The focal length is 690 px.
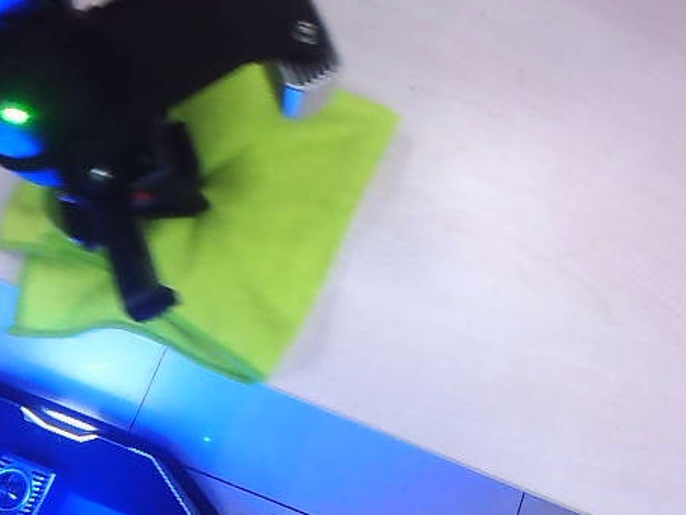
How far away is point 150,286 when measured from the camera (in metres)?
0.23

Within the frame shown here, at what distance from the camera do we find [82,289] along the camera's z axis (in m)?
0.34

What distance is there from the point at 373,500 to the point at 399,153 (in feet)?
2.61

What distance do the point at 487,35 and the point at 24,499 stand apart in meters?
0.75

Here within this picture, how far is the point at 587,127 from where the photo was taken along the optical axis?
39.5cm

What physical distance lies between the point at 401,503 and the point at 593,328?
2.492ft

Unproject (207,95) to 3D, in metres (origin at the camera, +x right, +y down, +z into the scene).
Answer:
(-0.069, -0.082, 0.346)

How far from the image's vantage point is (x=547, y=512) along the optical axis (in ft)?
3.55

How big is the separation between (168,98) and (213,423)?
0.86m

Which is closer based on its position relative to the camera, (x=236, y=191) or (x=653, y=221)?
(x=236, y=191)

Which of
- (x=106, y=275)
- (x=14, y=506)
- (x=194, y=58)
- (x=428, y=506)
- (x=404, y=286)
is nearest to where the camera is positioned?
(x=194, y=58)

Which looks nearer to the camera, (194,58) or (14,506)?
(194,58)

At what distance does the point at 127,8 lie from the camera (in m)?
0.24

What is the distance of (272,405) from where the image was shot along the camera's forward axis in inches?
41.33

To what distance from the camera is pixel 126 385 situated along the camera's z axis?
1.01m

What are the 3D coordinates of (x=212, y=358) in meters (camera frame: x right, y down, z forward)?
(-0.064, 0.050, 0.336)

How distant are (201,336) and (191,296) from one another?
20mm

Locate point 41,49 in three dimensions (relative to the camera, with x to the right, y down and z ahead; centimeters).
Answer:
(-9.1, -6.3, 20.6)

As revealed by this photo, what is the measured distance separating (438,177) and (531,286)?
7.7cm

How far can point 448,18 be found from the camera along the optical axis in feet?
1.30

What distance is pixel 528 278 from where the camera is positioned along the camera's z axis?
14.78 inches

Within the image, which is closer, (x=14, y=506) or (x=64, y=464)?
(x=14, y=506)

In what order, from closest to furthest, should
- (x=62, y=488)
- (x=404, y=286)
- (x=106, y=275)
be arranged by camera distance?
(x=106, y=275) → (x=404, y=286) → (x=62, y=488)
